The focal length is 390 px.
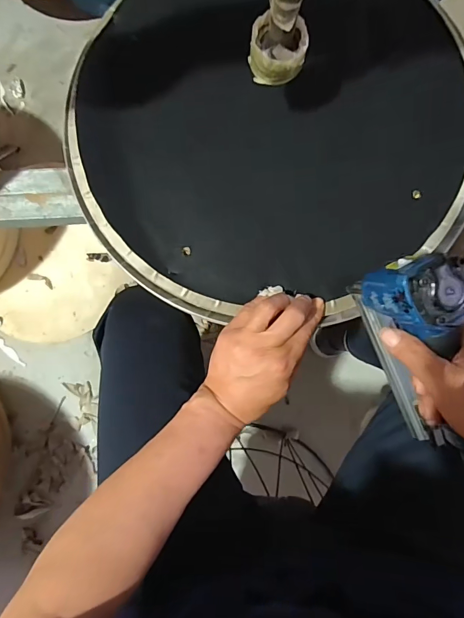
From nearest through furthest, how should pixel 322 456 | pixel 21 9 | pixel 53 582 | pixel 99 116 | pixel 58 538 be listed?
pixel 53 582
pixel 58 538
pixel 99 116
pixel 322 456
pixel 21 9

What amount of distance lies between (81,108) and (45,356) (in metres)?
0.727

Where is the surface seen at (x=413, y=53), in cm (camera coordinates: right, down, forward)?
(21.0, -29.7, 46.9)

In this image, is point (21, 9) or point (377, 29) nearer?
point (377, 29)

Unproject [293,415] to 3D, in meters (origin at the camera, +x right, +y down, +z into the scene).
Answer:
(0.153, 0.269, 0.980)

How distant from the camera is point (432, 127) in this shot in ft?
1.528

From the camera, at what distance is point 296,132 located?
1.511ft

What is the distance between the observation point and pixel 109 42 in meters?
0.444

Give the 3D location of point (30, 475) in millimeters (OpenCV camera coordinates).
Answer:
(-526, 433, 977)

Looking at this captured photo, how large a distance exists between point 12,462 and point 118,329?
0.706 metres

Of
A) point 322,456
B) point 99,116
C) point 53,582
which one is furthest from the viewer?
point 322,456

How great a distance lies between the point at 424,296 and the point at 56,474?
0.977 meters

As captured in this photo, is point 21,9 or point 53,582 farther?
point 21,9

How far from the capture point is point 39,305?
0.999 meters

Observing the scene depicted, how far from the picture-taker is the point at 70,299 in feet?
3.288

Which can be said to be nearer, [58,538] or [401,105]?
[58,538]

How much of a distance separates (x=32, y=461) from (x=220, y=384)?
2.749ft

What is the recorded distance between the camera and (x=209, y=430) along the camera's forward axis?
38.1 cm

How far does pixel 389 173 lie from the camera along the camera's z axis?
467mm

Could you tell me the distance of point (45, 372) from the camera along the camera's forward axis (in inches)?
38.54

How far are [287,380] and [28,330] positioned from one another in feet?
2.789

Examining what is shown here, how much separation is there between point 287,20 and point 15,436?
102.8 cm

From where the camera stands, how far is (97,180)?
1.423 feet
